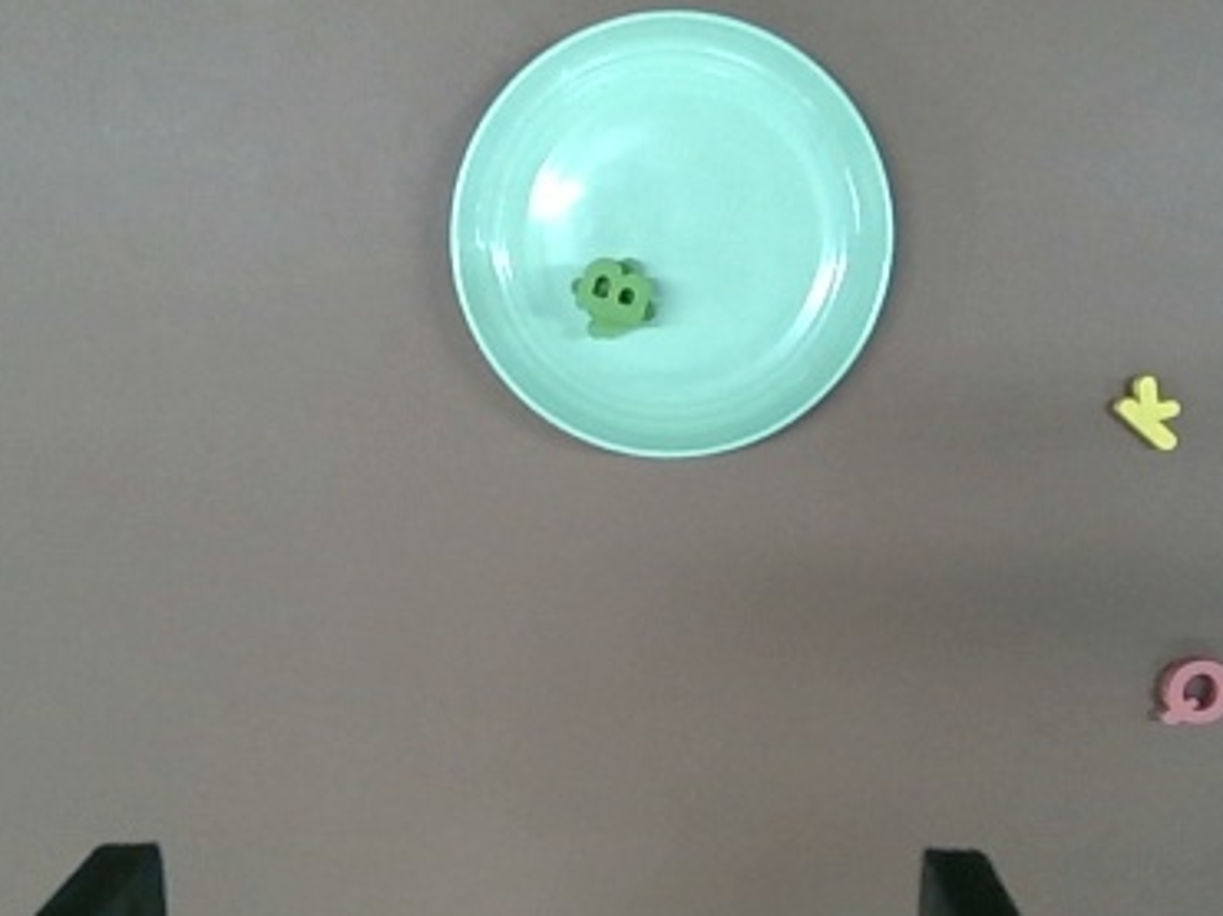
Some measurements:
Find the pink letter. Give the pixel, then the depth in centimetres.
x=1198, y=689, 63 cm
Locate a pale green plate with one point.
x=712, y=127
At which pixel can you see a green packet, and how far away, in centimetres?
The camera can't see the green packet from here.
Locate the yellow letter and estimate the distance from the camera (centimetres).
x=1148, y=415, 61 cm
